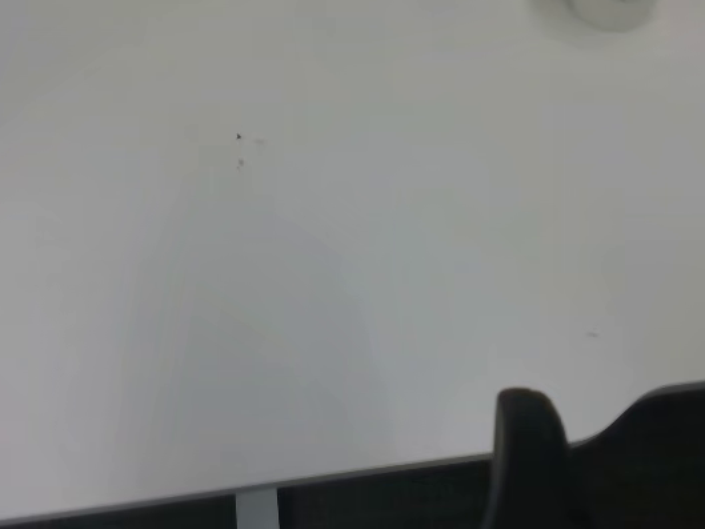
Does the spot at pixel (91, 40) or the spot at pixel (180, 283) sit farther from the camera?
the spot at pixel (91, 40)
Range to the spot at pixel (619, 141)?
55.0 centimetres
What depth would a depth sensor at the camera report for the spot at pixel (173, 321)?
51.2 centimetres
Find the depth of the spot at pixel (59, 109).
58.2 centimetres
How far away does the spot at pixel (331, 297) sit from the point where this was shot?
51.4 centimetres
